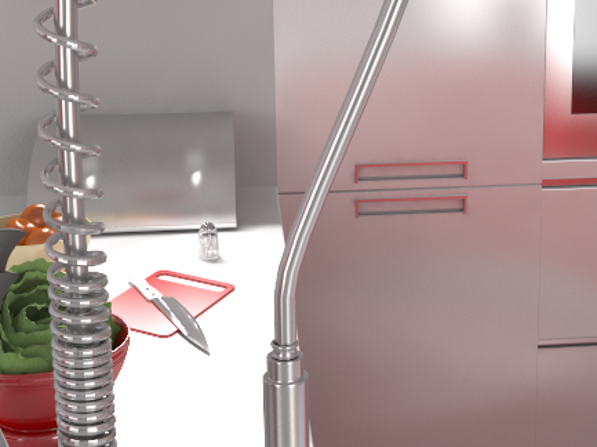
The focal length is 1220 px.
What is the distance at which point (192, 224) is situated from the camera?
2.41 metres

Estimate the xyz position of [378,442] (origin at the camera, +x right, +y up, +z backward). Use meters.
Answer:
(0.19, -0.51, -2.92)

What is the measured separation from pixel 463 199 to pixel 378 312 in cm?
33

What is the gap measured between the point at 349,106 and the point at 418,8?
6.53ft

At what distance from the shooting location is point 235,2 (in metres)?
2.59

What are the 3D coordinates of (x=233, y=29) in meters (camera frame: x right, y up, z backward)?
(-0.14, 0.42, -2.61)

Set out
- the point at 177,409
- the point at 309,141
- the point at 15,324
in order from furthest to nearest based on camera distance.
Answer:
the point at 309,141
the point at 177,409
the point at 15,324

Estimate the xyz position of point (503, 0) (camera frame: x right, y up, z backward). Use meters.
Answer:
(0.45, 0.49, -2.62)

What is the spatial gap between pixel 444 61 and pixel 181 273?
84cm

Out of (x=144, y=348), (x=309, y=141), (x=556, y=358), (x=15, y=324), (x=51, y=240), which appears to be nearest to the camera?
(x=51, y=240)

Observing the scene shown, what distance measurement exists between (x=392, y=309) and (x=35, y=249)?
100 cm

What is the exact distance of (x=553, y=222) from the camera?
2.78 meters

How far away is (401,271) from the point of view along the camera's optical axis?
110 inches

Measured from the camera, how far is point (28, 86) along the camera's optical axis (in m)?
2.62

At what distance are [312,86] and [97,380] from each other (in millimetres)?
1984

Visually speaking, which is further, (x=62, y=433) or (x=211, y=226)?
(x=211, y=226)

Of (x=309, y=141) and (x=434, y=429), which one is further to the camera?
(x=434, y=429)

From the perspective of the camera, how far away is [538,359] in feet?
9.45

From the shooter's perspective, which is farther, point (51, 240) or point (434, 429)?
point (434, 429)

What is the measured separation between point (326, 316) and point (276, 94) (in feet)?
1.74

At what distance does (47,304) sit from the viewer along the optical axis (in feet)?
5.40

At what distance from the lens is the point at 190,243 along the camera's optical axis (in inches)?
92.4

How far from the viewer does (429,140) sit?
271 centimetres
